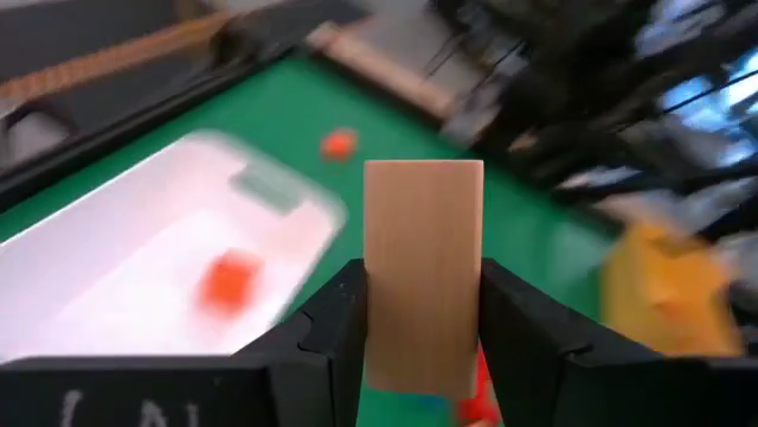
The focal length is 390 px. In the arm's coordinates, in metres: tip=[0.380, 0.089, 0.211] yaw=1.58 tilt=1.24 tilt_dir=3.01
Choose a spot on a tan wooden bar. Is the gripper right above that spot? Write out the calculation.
Tan wooden bar: pixel (423, 273)
Spot straight below the gripper: (417, 284)
Error right in the picture ≈ -0.006 m
Error up in the picture ≈ -0.008 m (as if seen from straight overhead; perspective puts the point's pixel above the landing spot)
Picture right, in the arm's axes = (cos(yaw), sin(yaw)) = (cos(1.58), sin(1.58)) = (-0.009, 1.000)
Picture up, in the arm's axes = (-sin(yaw), cos(yaw)) = (-1.000, -0.009)
Move = error right × picture right + error up × picture up = -0.006 × (-0.009, 1.000) + (-0.008) × (-1.000, -0.009) = (0.008, -0.006) m
Target = tip + move = (0.380, 0.089) + (0.008, -0.006) = (0.388, 0.083) m
Distance to move = √(0.008² + (-0.006)²) = 0.010 m
Lined up (within 0.02 m)? 0.010 < 0.02, so yes
